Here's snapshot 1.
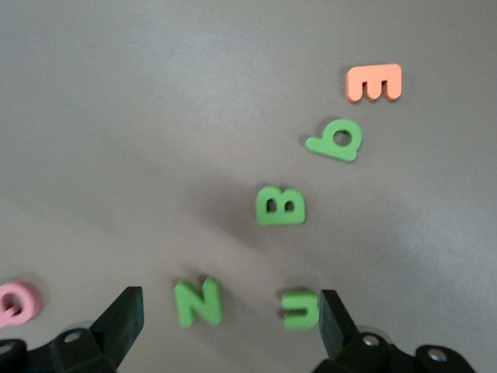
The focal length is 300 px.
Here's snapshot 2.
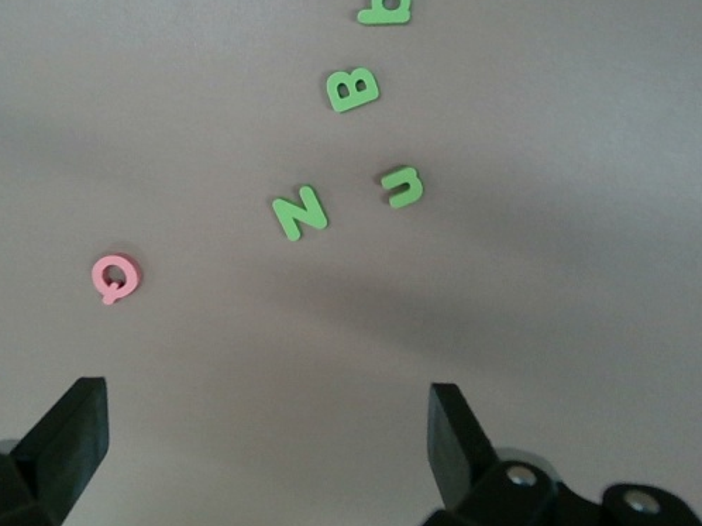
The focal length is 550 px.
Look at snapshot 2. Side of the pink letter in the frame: left.
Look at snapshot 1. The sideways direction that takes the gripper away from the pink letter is right.
